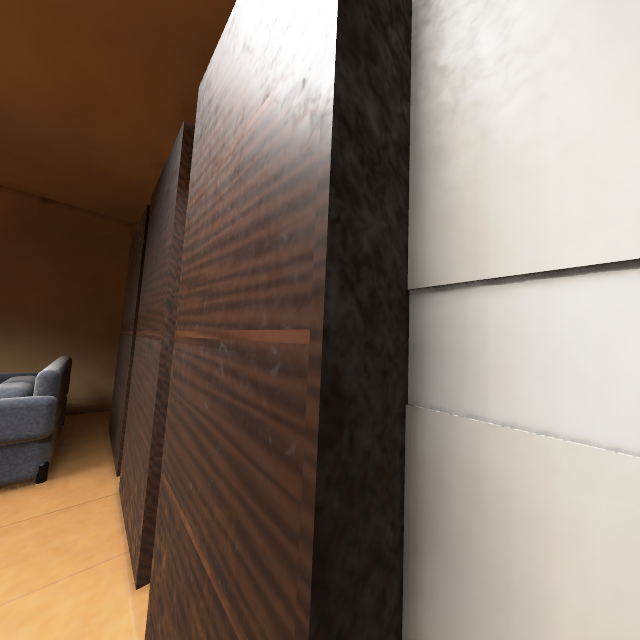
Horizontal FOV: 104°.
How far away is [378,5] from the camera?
476mm

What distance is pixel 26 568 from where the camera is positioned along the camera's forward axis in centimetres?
111.5

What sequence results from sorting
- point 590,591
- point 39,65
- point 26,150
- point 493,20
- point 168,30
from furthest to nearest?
point 26,150 > point 39,65 > point 168,30 > point 493,20 > point 590,591

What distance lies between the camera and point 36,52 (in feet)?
4.819

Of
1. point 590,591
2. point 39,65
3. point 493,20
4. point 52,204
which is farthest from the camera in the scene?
point 52,204

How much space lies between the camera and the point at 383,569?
424 mm

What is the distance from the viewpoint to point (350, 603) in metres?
0.367

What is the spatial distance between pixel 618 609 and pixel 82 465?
115.39 inches

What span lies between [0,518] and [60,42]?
106.18 inches

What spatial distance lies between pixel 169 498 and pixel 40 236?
4003 millimetres

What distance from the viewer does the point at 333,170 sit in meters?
0.375

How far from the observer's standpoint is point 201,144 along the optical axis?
3.083ft

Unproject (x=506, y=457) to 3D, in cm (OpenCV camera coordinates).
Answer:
(27.6, 20.3, 37.0)

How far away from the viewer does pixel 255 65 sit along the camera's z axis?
0.622 metres

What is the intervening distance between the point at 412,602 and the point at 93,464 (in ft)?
8.591

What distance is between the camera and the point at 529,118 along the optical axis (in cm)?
38.8

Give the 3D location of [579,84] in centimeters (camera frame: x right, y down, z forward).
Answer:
(36.2, -32.9, 34.9)

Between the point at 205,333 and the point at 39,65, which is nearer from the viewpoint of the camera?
the point at 205,333

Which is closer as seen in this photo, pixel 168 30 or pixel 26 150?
pixel 168 30

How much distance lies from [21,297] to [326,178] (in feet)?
14.223

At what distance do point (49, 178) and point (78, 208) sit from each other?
0.653 metres

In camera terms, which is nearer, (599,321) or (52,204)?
(599,321)

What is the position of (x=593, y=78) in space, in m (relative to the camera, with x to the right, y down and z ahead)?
(0.371, -0.328, 0.339)
